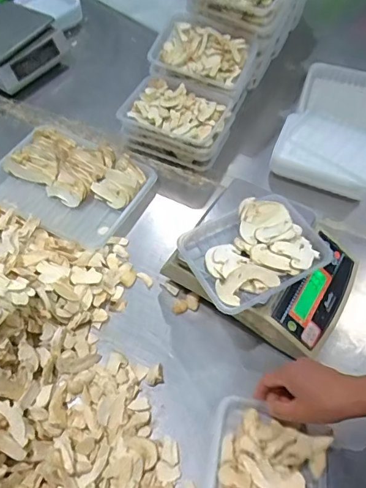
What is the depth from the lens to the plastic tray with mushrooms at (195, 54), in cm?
83.2
